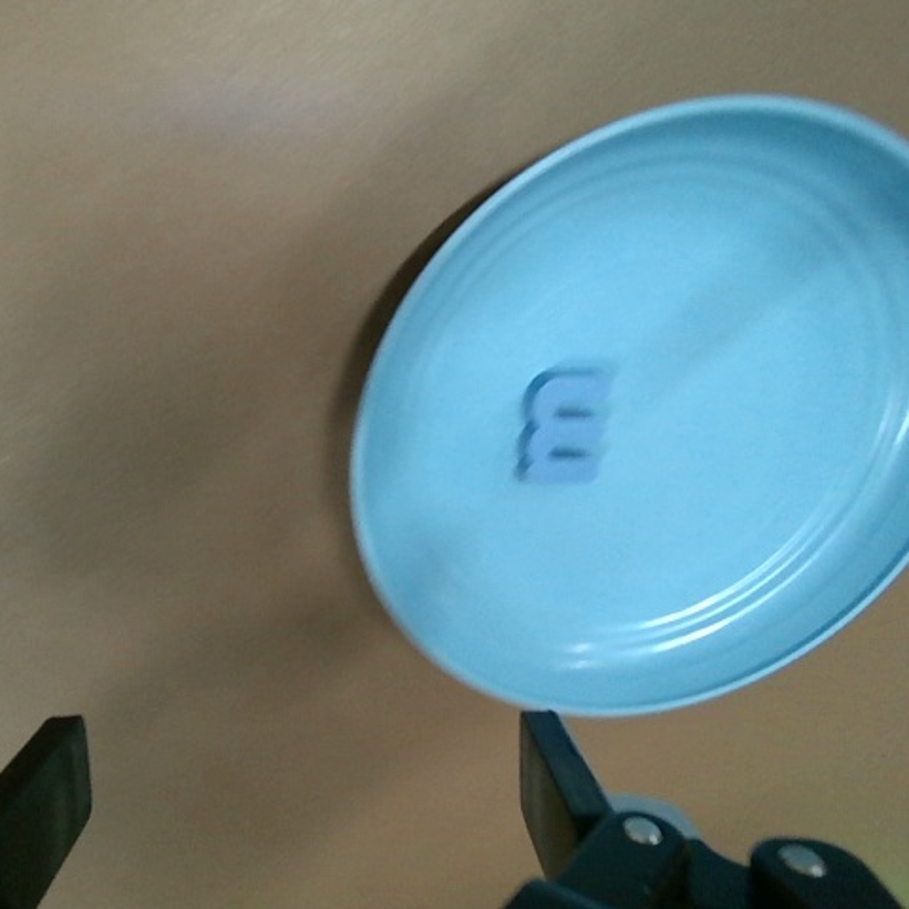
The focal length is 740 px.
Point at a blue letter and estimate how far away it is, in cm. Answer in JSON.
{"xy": [569, 423], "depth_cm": 22.7}
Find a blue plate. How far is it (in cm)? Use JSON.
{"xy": [805, 569], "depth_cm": 25.8}
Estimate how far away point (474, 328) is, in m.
0.217
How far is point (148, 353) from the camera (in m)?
0.217
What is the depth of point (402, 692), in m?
0.280
